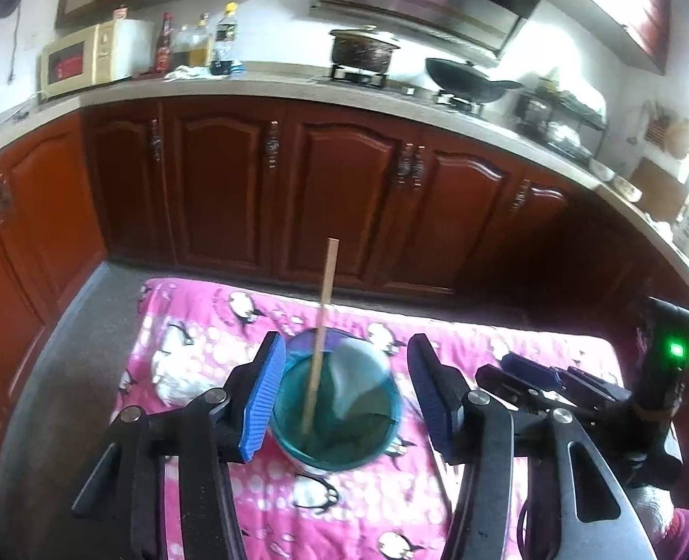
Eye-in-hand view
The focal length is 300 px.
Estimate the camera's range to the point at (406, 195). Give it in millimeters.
Its depth is about 905 millimeters.
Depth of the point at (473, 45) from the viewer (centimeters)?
Depth: 92 centimeters.
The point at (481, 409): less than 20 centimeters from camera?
yes
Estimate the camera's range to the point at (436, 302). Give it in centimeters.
Close to 122 centimeters.
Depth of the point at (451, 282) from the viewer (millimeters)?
Around 1148 millimeters.
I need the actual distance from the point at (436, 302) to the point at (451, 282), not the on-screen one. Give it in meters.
roughly 0.12 meters
